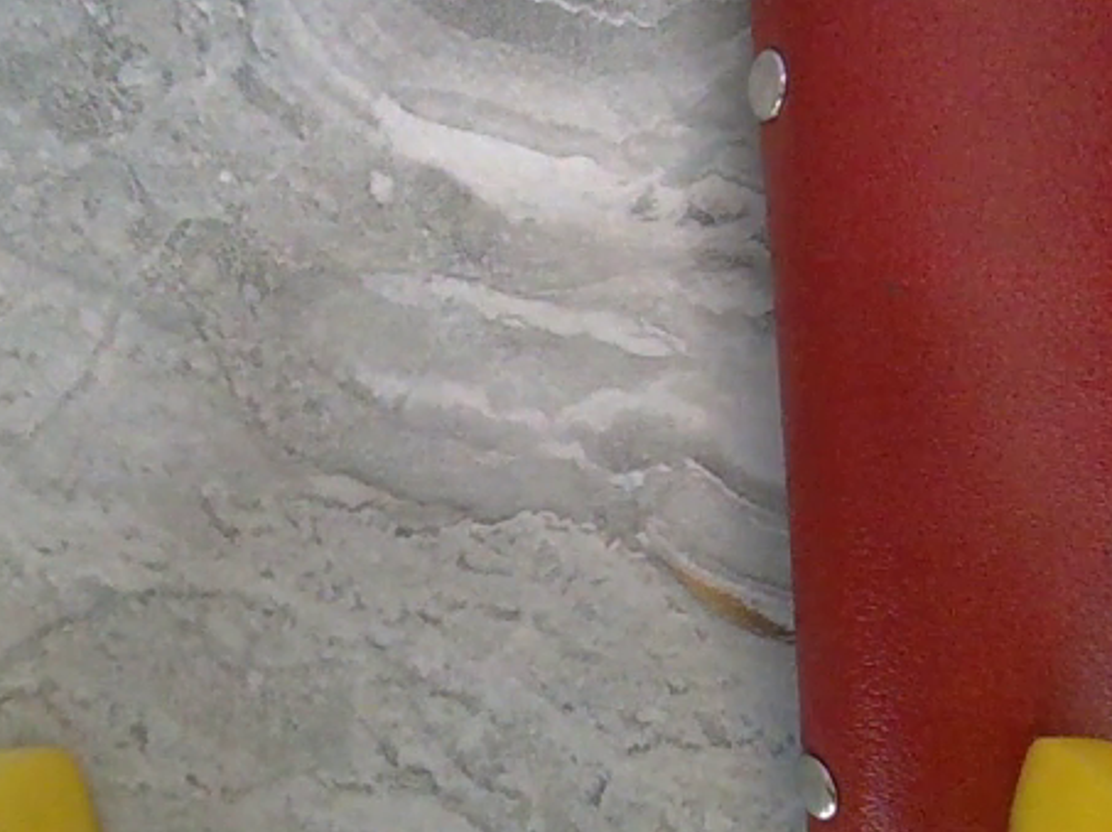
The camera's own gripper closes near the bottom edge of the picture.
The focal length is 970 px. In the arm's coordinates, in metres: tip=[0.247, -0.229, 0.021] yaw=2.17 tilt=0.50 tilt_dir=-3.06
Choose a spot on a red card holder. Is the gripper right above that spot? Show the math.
Red card holder: pixel (1032, 146)
Going straight down, the gripper lands at: (517, 758)
Error right in the picture ≈ 0.042 m
Error up in the picture ≈ 0.061 m
Picture right, in the arm's axes = (cos(yaw), sin(yaw)) = (cos(2.17), sin(2.17)) = (-0.564, 0.826)
Picture up, in the arm's axes = (-sin(yaw), cos(yaw)) = (-0.826, -0.564)
Move = error right * picture right + error up * picture up = 0.042 * (-0.564, 0.826) + 0.061 * (-0.826, -0.564) = (-0.074, 0.000) m
Goal = tip + move = (0.247, -0.229) + (-0.074, 0.000) = (0.173, -0.229) m
Distance to move = sqrt((-0.074)^2 + 0.000^2) = 0.074 m
Lined up (within 0.02 m)? 0.074 >= 0.02, so no
